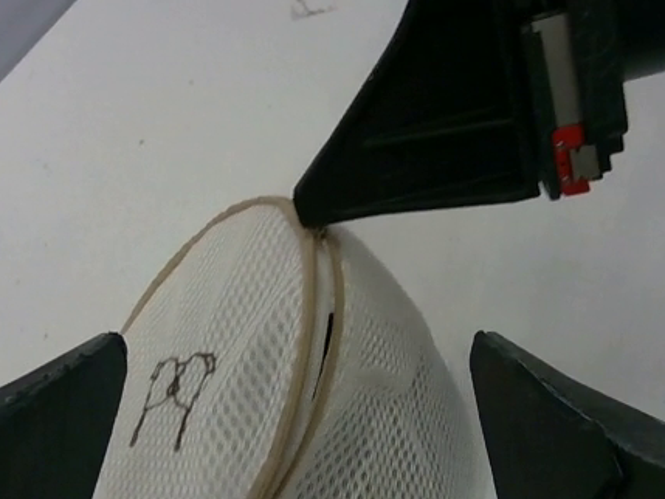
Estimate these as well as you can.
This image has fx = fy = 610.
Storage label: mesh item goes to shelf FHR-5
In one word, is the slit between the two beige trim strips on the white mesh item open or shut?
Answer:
Open
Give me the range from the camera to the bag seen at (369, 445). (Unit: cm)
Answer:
20.7 cm
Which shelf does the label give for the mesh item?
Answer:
Shelf FHR-5
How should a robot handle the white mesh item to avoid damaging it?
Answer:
Grip gently, avoid snagging the mesh
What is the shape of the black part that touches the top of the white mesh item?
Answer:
It is a wedge that tapers like a triangle to a blunt tip.
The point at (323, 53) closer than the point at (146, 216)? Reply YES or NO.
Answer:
NO
